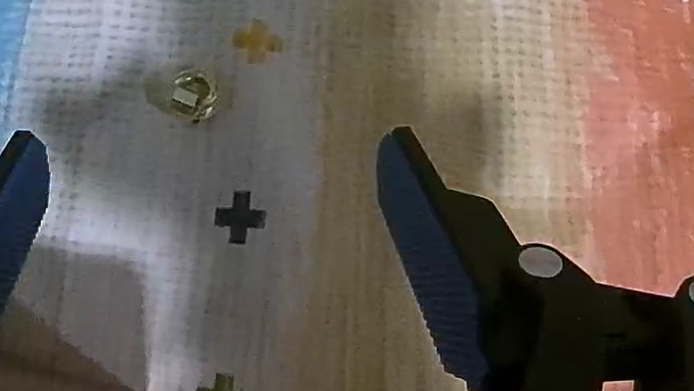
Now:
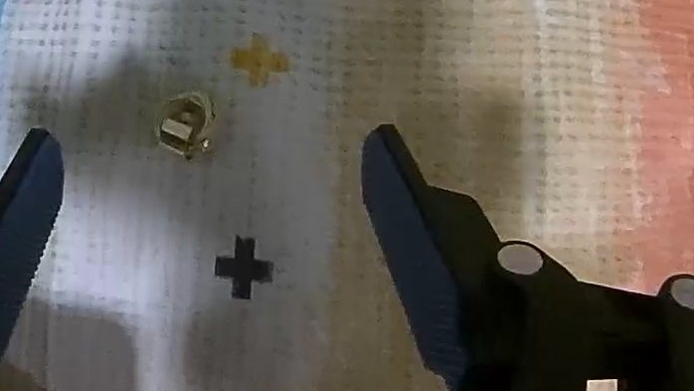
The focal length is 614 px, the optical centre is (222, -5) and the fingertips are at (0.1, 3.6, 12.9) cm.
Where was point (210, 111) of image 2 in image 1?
[214, 83]
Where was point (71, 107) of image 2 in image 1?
[92, 81]
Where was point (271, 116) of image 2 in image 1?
[267, 88]
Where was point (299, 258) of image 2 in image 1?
[289, 206]
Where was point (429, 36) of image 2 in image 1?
[400, 25]
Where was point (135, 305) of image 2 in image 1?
[144, 253]
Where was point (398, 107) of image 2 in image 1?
[373, 84]
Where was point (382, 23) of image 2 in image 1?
[361, 13]
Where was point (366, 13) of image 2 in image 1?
[348, 5]
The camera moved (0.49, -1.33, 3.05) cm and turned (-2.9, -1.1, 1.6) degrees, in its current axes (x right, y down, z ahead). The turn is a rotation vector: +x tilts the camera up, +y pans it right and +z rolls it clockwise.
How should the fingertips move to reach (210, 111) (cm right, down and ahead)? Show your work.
In image 1: (214, 83)
Lens distortion: small
Corrected for the turn = (214, 83) rotated by (2.9, 1.1, -1.6) degrees = (228, 52)
Shift in y = 52 - 111 = -59 px
Pixels from centre = 52 - (-5) = 57 px
Depth = (focal length * move down - pixels from centre * move ahead) / shift = (614 * (-1.33) - 57 * 3.05) / (-59) = (-816.62 - 173.85) / (-59) = -990.47 / (-59) = 16.8 cm
Right of the camera = (x - centre x) * depth / focal length = (210 - 222) * 16.8 / 614 = -0.3 cm
Down from the camera = (y - centre y) * depth / focal length = (111 - (-5)) * 16.8 / 614 = 3.2 cm
Offset = (right, down, depth) - fingertips = (-0.3, 3.2, 16.8) - (0.1, 3.6, 12.9) = (-0.4, -0.4, 3.9) cm
Between the fingers? no
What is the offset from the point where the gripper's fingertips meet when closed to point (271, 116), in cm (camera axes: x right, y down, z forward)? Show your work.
In image 1: (267, 88)
Lens distortion: small
Corrected for the turn = (267, 88) rotated by (2.9, 1.1, -1.6) degrees = (281, 55)
Shift in y = 55 - 116 = -61 px
Pixels from centre = 55 - (-5) = 60 px
Depth = (focal length * move down - pixels from centre * move ahead) / shift = (614 * (-1.33) - 60 * 3.05) / (-61) = (-816.62 - 183) / (-61) = -999.62 / (-61) = 16.4 cm
Right of the camera = (x - centre x) * depth / focal length = (271 - 222) * 16.4 / 614 = 1.3 cm
Down from the camera = (y - centre y) * depth / focal length = (116 - (-5)) * 16.4 / 614 = 3.2 cm
Offset = (right, down, depth) - fingertips = (1.3, 3.2, 16.4) - (0.1, 3.6, 12.9) = (1.2, -0.4, 3.5) cm
Between the fingers? no
